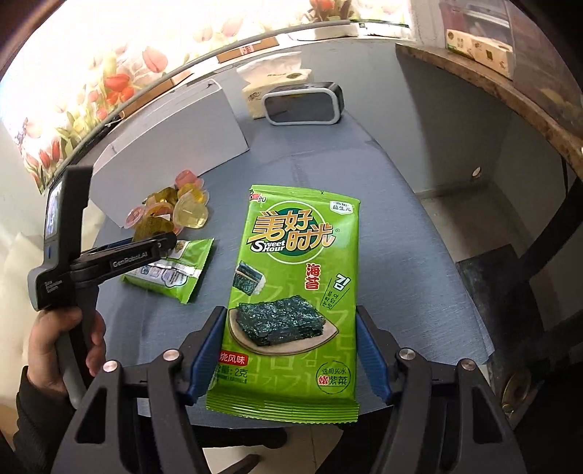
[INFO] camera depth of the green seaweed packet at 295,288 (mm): 114
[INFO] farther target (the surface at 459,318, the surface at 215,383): surface at 459,318
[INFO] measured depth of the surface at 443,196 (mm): 903
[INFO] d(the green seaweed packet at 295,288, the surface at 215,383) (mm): 63
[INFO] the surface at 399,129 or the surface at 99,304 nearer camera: surface at 99,304
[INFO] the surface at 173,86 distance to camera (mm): 491
